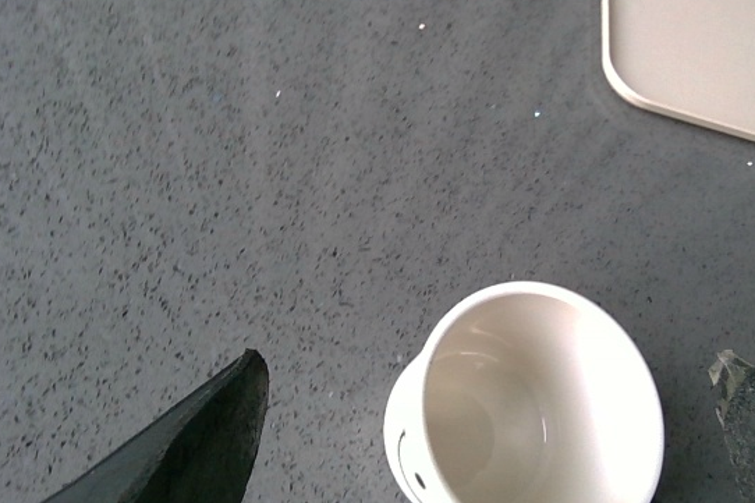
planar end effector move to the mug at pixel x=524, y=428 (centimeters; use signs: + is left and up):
(-3, -14)
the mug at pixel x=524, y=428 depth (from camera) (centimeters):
27
